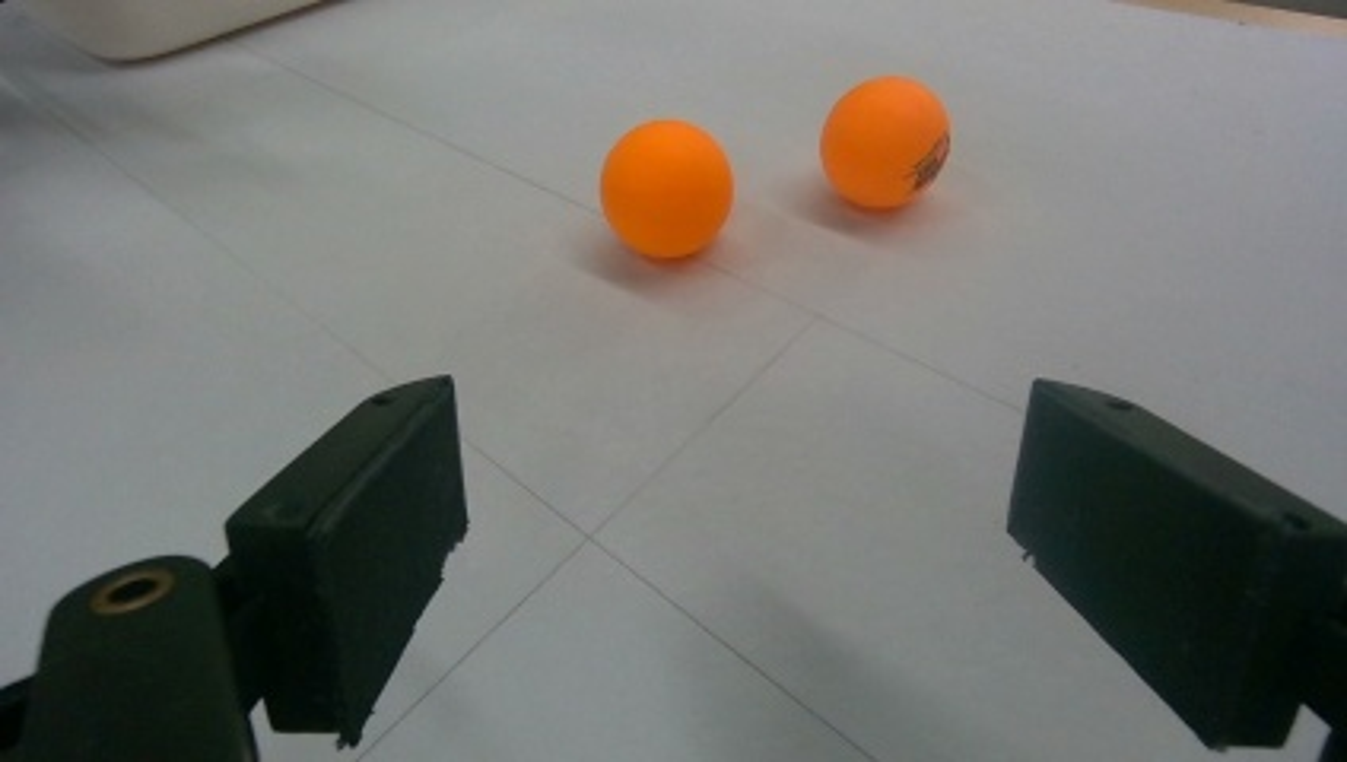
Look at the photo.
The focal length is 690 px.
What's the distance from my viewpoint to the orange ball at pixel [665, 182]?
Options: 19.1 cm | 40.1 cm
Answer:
19.1 cm
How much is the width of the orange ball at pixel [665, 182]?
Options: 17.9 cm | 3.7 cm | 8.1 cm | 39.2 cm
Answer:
3.7 cm
